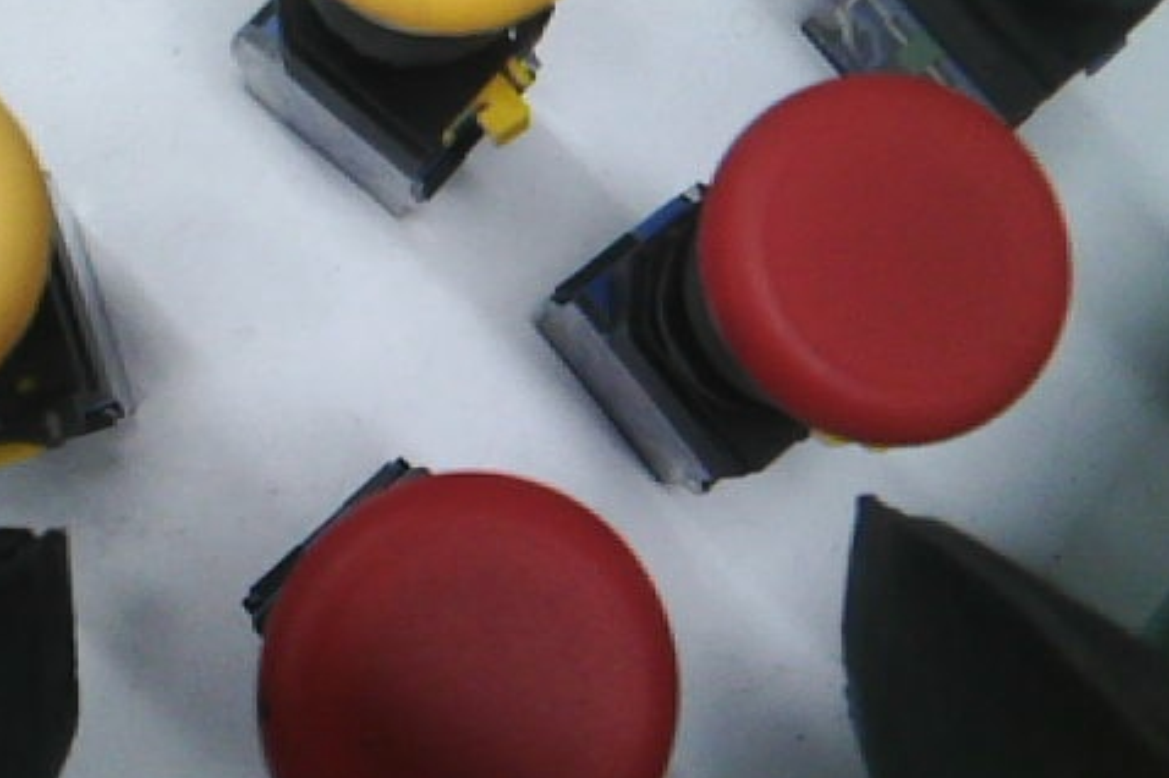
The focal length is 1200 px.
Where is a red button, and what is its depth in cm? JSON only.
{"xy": [470, 649], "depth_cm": 10.7}
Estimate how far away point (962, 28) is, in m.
0.175
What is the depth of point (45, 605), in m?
0.103
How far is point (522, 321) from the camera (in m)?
0.191
